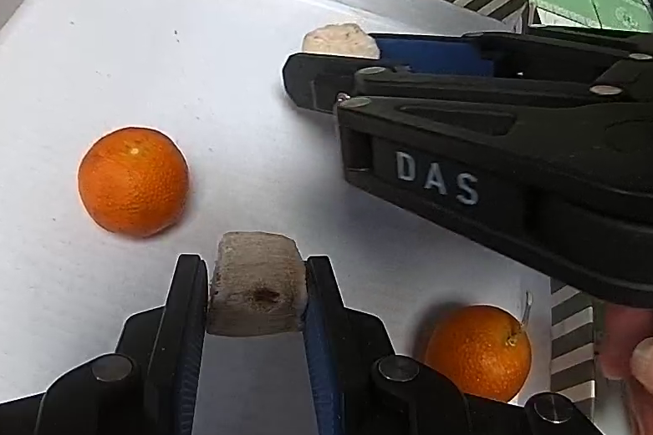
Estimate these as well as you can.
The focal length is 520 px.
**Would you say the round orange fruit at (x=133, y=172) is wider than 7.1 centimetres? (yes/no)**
No.

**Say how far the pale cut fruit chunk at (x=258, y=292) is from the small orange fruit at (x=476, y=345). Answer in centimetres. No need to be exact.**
About 6 centimetres.

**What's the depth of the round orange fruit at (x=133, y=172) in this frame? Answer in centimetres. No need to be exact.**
About 14 centimetres.

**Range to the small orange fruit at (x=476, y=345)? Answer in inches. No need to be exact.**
About 5 inches.

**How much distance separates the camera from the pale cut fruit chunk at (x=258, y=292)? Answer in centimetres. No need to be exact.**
About 11 centimetres.

